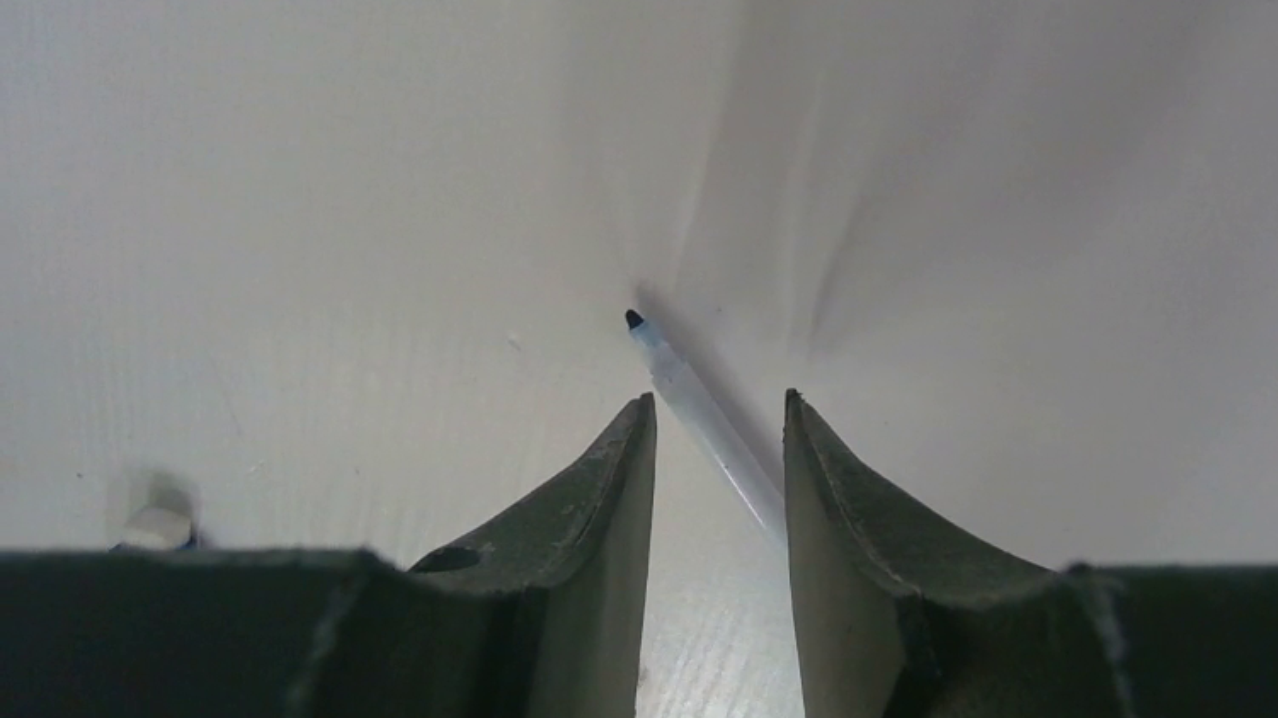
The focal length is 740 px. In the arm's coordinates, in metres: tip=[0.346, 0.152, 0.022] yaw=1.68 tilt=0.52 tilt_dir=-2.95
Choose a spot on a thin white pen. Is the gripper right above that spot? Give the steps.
Thin white pen: pixel (707, 417)
Going straight down, the gripper lands at: (723, 383)
Offset right in the picture: about -0.003 m
Offset up in the picture: about -0.009 m
Picture right, in the arm's axes = (cos(yaw), sin(yaw)) = (cos(1.68), sin(1.68)) = (-0.109, 0.994)
Picture up, in the arm's axes = (-sin(yaw), cos(yaw)) = (-0.994, -0.109)
Move = offset right * picture right + offset up * picture up = -0.003 * (-0.109, 0.994) + (-0.009) * (-0.994, -0.109) = (0.009, -0.002) m
Goal = tip + move = (0.346, 0.152) + (0.009, -0.002) = (0.355, 0.150) m
Distance to move = sqrt(0.009^2 + (-0.002)^2) = 0.009 m
Lined up (within 0.02 m)? 0.009 < 0.02, so yes
